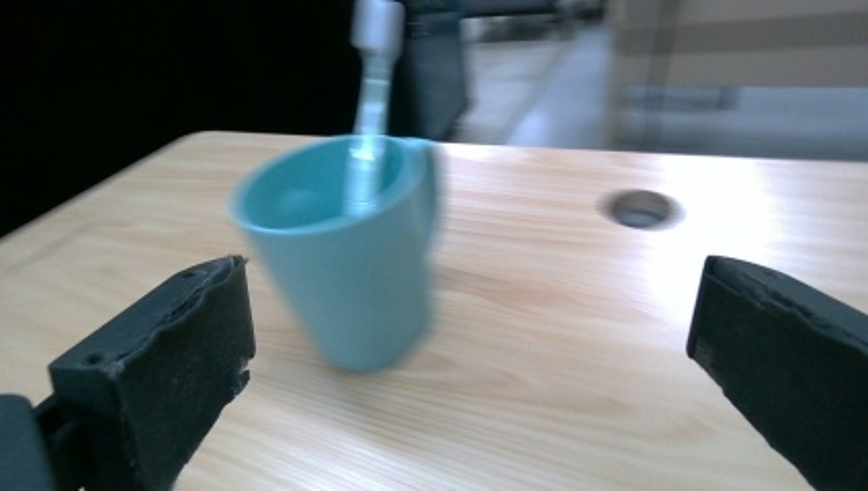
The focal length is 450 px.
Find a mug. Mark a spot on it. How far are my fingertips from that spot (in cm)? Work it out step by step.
Where the fingertips would meet: at (468, 271), depth: about 11.2 cm
Mug: at (349, 262), depth: about 18.5 cm
Forward = object depth - fingertip depth = 18.5 - 11.2 = 7.3 cm
Right of the fingertips: about -4.4 cm
Down from the fingertips: about 0.1 cm
Total distance = sqrt(forward^2 + right^2 + down^2) = sqrt(7.3^2 + (-4.4)^2 + 0.1^2) = 8.5 cm
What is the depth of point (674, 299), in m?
0.24
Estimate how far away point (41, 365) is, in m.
0.28
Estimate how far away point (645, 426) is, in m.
0.19
